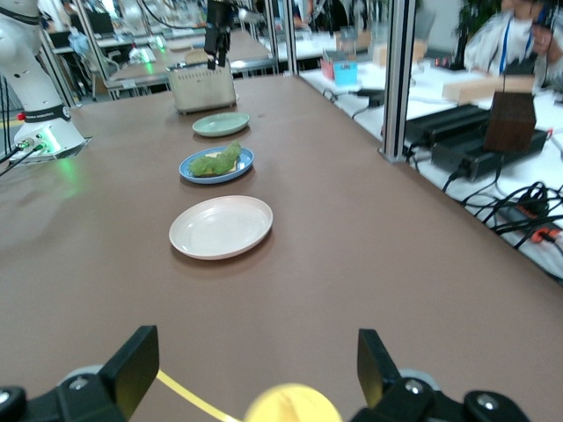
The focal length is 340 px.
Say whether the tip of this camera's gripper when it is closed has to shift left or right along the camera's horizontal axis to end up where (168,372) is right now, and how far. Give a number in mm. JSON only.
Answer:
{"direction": "left", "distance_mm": 133}

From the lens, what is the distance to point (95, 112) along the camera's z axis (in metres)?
1.619

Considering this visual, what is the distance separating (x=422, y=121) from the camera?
2.993 ft

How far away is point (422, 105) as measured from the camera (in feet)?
3.932

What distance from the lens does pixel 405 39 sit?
709 mm

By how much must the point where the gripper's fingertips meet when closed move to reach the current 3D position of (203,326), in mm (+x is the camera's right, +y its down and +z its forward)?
(-101, 100, 312)

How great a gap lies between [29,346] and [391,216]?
24.41 inches

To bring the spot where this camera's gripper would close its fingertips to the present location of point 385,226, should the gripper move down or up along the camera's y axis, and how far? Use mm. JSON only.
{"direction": "up", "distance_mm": 34}

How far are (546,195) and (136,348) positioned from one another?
68.9 centimetres

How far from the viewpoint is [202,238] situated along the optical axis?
0.645 metres

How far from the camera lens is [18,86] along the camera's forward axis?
3.377 feet

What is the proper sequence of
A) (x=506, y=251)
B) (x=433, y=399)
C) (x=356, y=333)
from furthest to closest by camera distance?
1. (x=506, y=251)
2. (x=356, y=333)
3. (x=433, y=399)

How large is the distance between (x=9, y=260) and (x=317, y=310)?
0.614 metres

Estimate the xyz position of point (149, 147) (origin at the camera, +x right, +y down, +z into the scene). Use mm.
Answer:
(-442, -216, 1123)

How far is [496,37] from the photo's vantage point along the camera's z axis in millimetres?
1530

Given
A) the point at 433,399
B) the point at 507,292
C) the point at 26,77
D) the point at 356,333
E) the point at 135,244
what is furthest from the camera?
the point at 26,77

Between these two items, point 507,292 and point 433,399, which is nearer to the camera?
point 433,399

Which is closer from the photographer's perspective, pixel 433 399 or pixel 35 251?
pixel 433 399

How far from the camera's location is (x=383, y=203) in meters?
0.693

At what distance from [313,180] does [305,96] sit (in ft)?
2.539

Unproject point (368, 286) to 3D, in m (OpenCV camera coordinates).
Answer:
(0.126, 0.110, 0.509)

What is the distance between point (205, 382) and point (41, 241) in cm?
53.2

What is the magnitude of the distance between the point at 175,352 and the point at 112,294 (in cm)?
17.9

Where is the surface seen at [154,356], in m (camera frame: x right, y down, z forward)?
(-0.056, 0.062, 0.146)

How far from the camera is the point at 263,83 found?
68.40 inches

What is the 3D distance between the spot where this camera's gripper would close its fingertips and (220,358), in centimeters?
30.4

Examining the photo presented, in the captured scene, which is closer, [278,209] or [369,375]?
[369,375]
